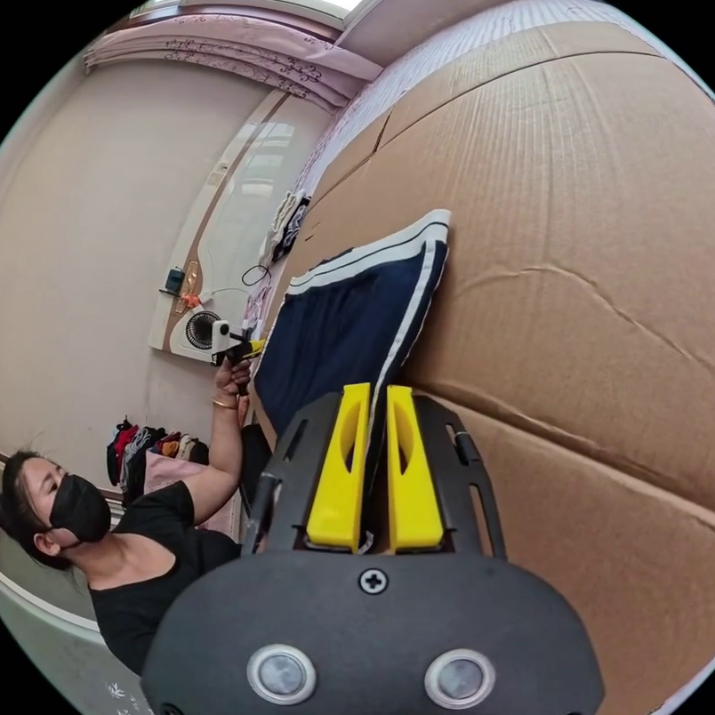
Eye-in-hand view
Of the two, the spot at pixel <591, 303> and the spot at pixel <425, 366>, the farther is the spot at pixel <425, 366>.
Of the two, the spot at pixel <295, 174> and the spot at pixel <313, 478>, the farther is the spot at pixel <295, 174>.
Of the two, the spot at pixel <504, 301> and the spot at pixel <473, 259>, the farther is the spot at pixel <473, 259>.
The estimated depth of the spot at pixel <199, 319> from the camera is 1172 mm.
